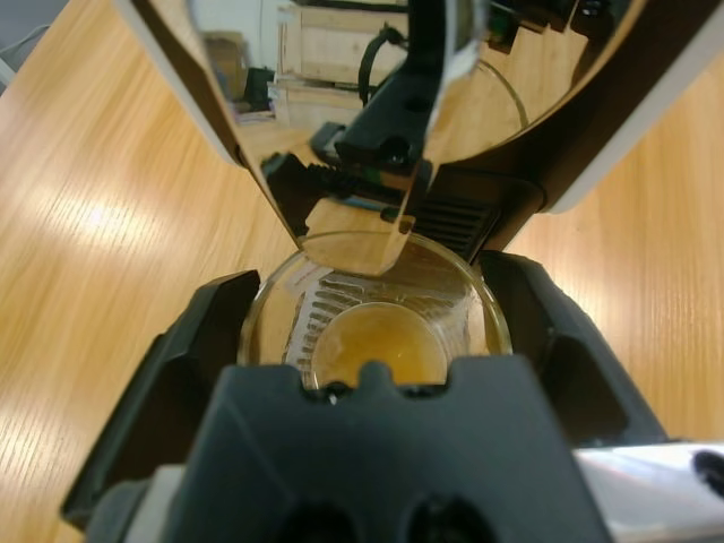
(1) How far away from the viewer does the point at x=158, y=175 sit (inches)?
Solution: 9.4 inches.
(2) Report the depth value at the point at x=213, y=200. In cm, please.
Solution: 23.1 centimetres.
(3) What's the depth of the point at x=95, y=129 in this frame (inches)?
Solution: 10.0 inches.
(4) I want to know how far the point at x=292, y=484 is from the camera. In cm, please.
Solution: 4.3 centimetres.
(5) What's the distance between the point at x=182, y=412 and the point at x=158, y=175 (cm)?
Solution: 22.2 centimetres.
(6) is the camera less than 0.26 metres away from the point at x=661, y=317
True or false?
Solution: True.
